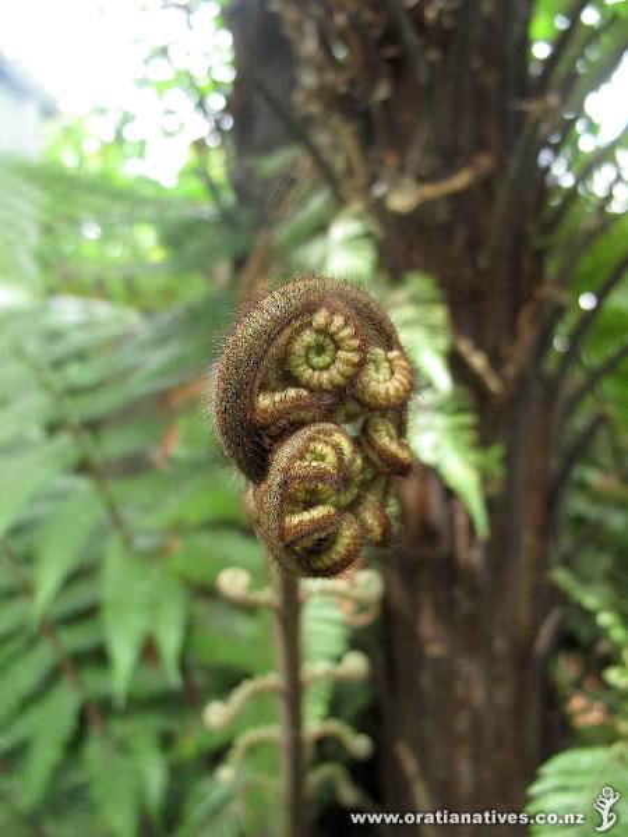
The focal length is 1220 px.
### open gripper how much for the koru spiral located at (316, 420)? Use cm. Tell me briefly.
5 cm or so.

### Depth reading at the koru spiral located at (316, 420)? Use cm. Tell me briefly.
33 cm or so.

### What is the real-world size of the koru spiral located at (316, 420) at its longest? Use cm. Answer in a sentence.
That's around 8 cm.

